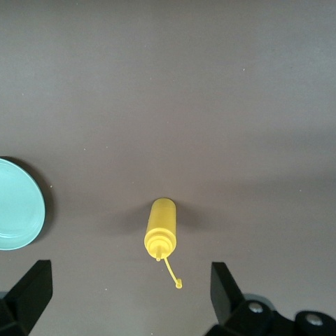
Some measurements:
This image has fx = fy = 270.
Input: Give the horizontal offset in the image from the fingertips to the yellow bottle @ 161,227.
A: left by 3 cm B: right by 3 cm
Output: B
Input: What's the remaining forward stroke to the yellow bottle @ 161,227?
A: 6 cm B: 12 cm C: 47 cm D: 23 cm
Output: D
